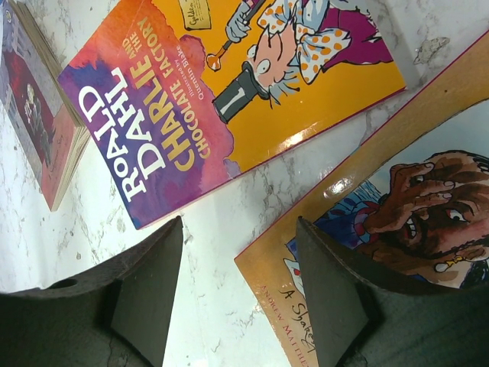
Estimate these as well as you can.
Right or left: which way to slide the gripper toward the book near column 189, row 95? Left
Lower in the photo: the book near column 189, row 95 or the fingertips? The fingertips
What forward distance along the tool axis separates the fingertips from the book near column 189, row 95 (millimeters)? 70 millimeters
